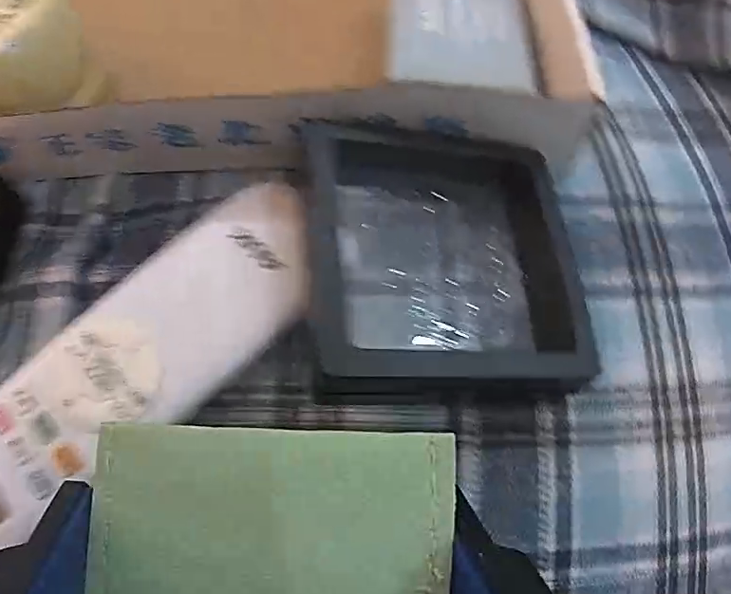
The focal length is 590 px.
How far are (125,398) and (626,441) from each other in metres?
0.129

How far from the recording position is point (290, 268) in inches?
5.75

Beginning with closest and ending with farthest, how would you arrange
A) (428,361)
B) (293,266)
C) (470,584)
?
(470,584) < (428,361) < (293,266)

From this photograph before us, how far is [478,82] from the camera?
6.57 inches

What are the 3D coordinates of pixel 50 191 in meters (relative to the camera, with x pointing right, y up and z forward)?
(-0.104, 0.038, 0.174)

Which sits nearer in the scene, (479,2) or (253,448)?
(253,448)

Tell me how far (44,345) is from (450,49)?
0.499 feet

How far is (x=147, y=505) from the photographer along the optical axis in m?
0.098

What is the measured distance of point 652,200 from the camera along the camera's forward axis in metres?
0.176

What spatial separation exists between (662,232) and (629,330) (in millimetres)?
39

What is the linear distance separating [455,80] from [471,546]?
13.0 cm

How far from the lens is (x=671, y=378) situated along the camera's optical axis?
0.150m

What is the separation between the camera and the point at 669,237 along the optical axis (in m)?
0.170

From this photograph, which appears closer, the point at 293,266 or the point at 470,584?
the point at 470,584

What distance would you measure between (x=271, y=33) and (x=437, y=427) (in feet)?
0.498

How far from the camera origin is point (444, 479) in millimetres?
107

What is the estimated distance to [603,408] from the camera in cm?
14.6

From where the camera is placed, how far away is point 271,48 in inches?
7.80

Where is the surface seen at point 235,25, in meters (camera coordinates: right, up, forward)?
(-0.046, 0.106, 0.204)

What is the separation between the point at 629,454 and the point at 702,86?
16.1 centimetres

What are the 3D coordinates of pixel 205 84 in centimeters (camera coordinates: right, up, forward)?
(-5.4, 7.6, 19.1)

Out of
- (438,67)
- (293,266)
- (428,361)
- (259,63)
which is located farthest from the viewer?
(259,63)

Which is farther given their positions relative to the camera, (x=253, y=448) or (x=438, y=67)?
(x=438, y=67)
